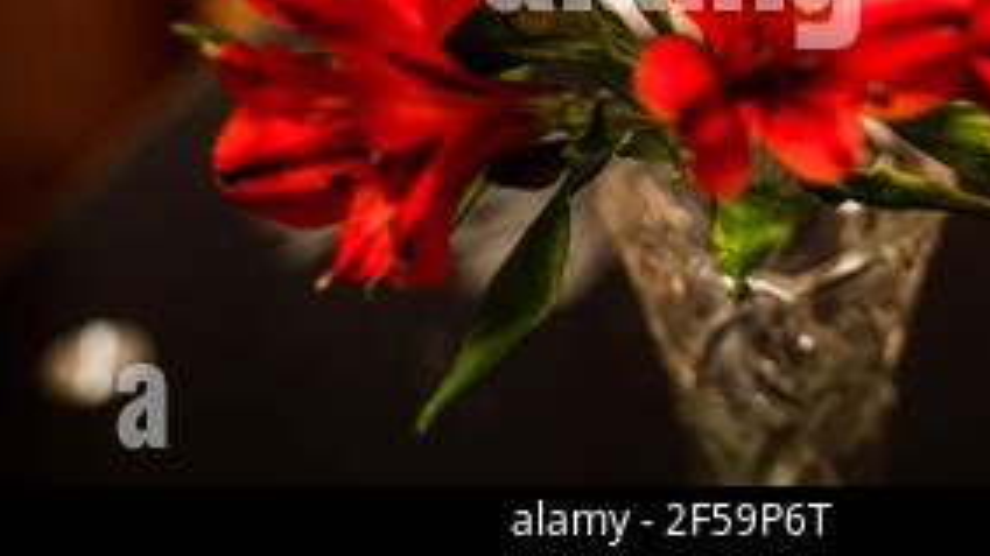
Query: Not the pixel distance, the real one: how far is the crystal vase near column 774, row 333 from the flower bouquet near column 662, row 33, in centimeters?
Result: 8.9 centimeters
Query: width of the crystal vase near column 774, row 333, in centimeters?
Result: 6.3 centimeters
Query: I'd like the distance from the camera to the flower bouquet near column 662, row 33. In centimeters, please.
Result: 52.9 centimeters
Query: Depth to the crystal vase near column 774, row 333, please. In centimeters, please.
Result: 58.7 centimeters
